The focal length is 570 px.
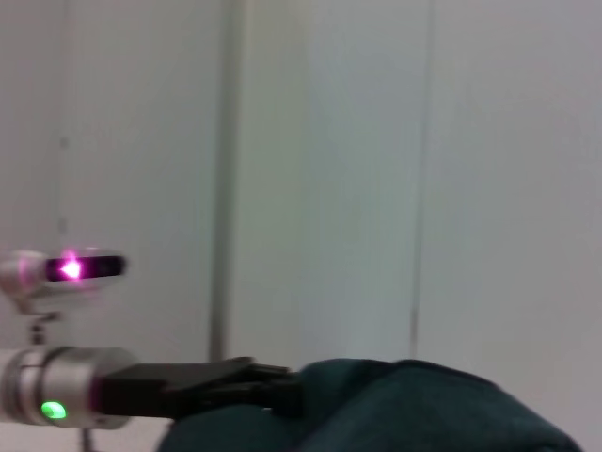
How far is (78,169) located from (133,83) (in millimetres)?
239

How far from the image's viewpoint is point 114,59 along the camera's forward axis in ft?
4.41

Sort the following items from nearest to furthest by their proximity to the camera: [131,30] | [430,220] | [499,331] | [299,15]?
[499,331], [430,220], [299,15], [131,30]

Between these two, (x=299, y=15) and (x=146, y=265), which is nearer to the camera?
(x=299, y=15)

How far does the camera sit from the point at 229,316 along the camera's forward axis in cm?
144.6

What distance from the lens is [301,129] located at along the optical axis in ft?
3.63

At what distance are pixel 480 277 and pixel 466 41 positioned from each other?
29.3 cm

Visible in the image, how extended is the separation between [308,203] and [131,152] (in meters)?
0.53

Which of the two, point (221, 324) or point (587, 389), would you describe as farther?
point (221, 324)

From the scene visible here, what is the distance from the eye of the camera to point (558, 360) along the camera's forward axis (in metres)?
0.60

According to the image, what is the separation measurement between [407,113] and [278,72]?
46.7 cm

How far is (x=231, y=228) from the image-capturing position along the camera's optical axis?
4.707 ft

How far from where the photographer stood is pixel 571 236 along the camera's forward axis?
58.3 centimetres

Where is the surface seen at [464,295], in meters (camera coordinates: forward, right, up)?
(0.718, 0.197, -0.084)

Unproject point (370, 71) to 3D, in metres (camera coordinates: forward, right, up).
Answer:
(0.899, 0.099, 0.247)

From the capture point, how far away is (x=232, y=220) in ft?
4.69

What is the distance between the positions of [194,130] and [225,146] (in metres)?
0.08

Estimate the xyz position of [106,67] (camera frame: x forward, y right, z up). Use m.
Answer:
(1.342, -0.469, 0.376)

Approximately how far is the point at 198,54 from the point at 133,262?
1.737ft

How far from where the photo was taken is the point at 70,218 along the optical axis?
1.35 meters

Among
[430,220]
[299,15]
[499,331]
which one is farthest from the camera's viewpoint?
[299,15]

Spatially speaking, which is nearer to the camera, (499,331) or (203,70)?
(499,331)

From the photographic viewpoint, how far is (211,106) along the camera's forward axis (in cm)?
140.3
